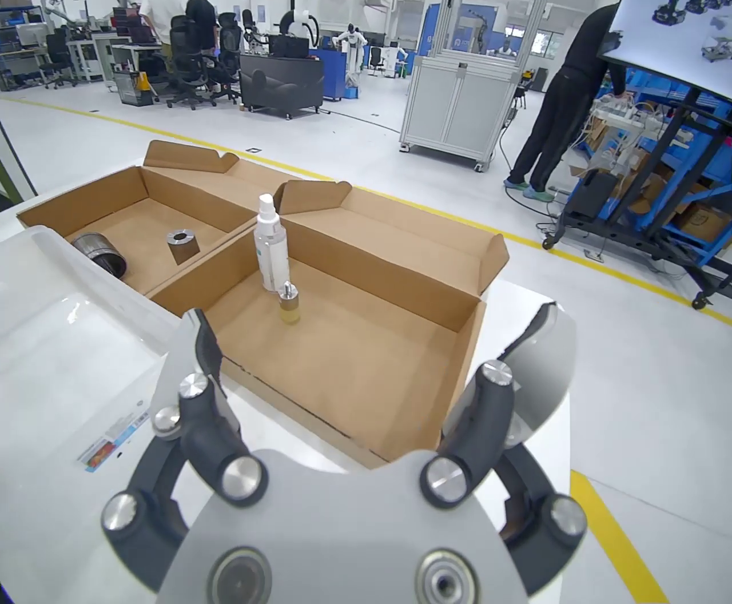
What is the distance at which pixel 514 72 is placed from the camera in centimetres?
226.6

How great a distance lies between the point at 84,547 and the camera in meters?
0.187

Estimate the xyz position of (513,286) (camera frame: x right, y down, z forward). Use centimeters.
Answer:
(27.4, -0.5, 46.8)

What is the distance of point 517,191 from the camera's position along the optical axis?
7.964 ft

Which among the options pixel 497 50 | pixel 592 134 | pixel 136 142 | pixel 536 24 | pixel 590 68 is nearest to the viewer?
pixel 590 68

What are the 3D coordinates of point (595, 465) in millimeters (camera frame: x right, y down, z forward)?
(778, 573, 808)

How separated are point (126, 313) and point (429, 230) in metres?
0.499

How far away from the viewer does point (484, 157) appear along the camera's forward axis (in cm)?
267.5

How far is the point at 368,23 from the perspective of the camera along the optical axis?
5826 mm

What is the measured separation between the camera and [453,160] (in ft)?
9.730

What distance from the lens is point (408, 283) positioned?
376mm

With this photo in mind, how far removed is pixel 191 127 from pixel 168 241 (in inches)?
133.33

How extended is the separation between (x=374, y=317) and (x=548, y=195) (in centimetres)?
261.8

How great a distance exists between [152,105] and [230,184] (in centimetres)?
442.6

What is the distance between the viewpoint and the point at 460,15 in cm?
234.6

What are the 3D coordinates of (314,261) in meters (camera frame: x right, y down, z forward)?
(-0.068, -0.045, 0.441)

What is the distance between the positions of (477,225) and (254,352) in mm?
1940

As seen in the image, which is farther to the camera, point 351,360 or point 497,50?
point 497,50

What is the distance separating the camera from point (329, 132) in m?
3.255

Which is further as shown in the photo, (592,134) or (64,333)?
(592,134)

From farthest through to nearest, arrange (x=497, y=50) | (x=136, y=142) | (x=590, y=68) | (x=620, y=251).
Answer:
(x=497, y=50)
(x=136, y=142)
(x=620, y=251)
(x=590, y=68)

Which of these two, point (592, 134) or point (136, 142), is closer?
point (136, 142)

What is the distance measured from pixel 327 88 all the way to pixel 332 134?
1891 mm
